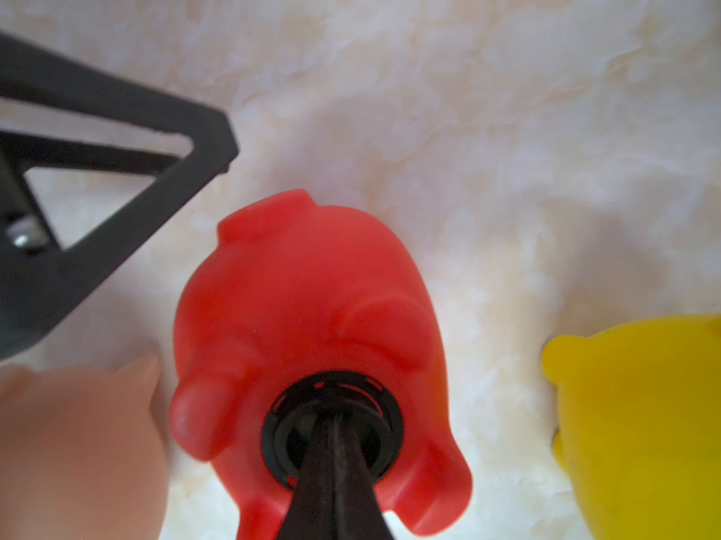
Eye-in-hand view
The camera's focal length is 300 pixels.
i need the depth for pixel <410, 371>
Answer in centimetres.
8.9 cm
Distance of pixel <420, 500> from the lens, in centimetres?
9.4 cm
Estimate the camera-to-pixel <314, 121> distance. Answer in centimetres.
18.7 cm
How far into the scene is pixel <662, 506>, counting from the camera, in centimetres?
11.5 cm
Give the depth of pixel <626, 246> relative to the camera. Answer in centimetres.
18.7 cm
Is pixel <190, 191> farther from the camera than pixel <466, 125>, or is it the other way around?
pixel <466, 125>
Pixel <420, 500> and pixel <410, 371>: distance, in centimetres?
3.7 cm
